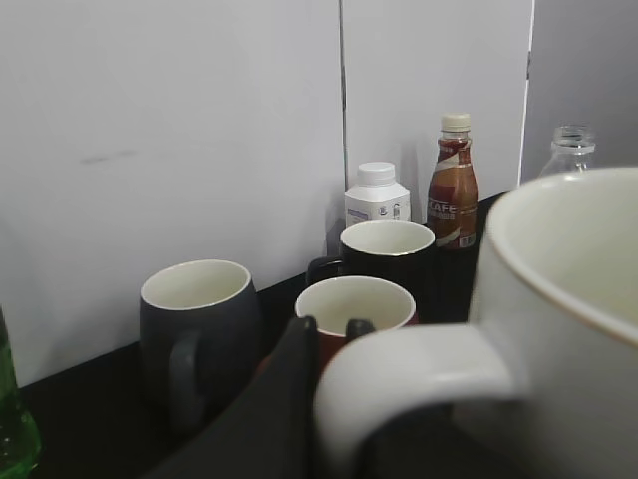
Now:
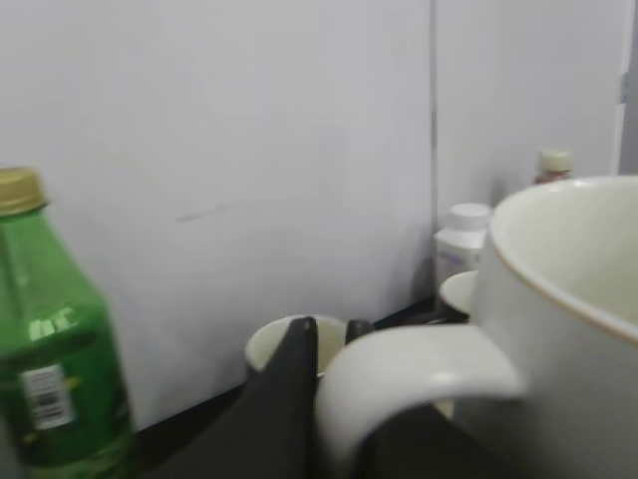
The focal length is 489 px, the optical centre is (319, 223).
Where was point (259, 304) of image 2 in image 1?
[162, 255]
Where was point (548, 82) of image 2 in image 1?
[453, 51]
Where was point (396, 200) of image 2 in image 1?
[304, 156]
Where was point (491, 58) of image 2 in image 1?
[396, 23]
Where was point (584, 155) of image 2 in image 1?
[491, 125]
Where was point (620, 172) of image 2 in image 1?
[527, 144]
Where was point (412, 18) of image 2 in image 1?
out of view
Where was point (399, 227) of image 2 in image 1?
[309, 184]
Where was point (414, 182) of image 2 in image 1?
[322, 140]
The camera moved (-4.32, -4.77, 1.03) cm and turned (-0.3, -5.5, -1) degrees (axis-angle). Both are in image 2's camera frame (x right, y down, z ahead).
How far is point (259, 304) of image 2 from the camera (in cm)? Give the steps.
In image 1: (162, 255)
Lens distortion: small
With the camera's turn undone = (162, 255) rotated by (0.3, 5.5, 1) degrees = (212, 249)
Disparity in y = 249 - 304 = -55 px
Pixels from centre = 249 - 223 = 26 px
Depth = (focal length * move down - pixels from centre * move ahead) / disparity = (489 * (-4.77) - 26 * 1.03) / (-55) = (-2332.53 - 26.78) / (-55) = -2359.31 / (-55) = 42.9 cm
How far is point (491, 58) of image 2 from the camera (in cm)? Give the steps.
In image 1: (396, 23)
Lens distortion: small
With the camera's turn undone = (396, 23) rotated by (0.3, 5.5, 1) degrees = (449, 18)
Disparity in x = 449 - 491 = -42 px
Pixels from centre = 449 - 319 = 130 px
Depth = (focal length * move right - pixels from centre * move ahead) / disparity = (489 * (-4.32) - 130 * 1.03) / (-42) = (-2112.48 - 133.9) / (-42) = -2246.38 / (-42) = 53.5 cm
